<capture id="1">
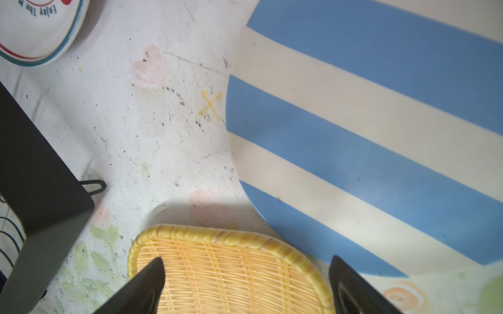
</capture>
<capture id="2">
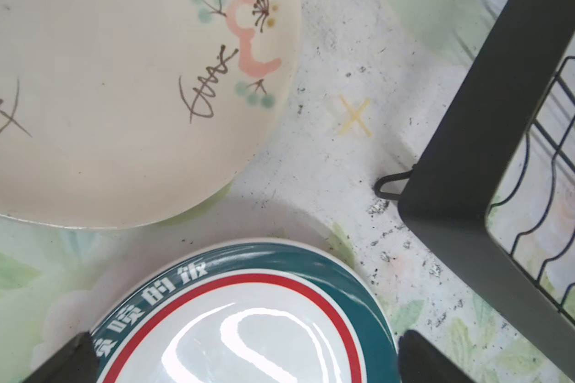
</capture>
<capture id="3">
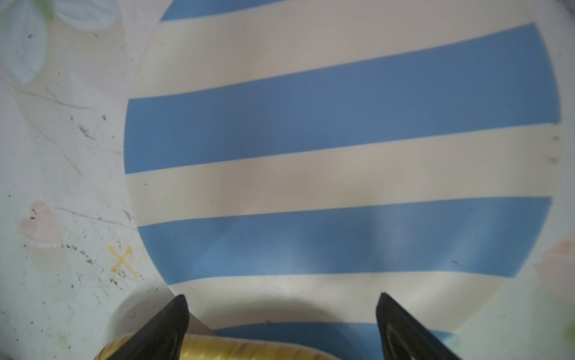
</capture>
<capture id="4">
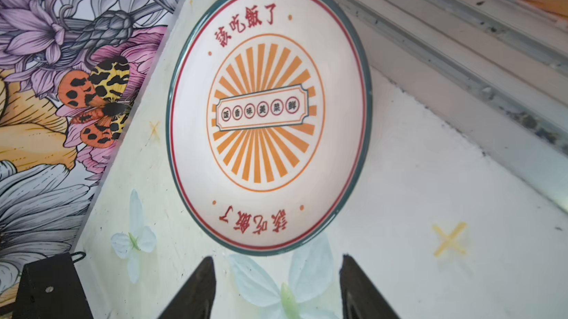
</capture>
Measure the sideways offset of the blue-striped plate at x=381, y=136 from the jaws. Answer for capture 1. The arm's lateral step to align the jaws with the blue-striped plate at x=381, y=136 is 0.089 m to the right.
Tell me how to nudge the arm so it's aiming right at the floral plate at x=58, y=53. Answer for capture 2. Along its own axes, the gripper should go toward the floral plate at x=58, y=53 by 0.090 m to the left and 0.070 m up.
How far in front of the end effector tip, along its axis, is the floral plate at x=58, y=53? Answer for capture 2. Along the tool axis, the floral plate at x=58, y=53 sits beyond the tool tip by 0.098 m.
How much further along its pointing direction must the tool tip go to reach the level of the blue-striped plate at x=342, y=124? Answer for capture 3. Along the tool axis, the blue-striped plate at x=342, y=124 sits beyond the tool tip by 0.041 m.
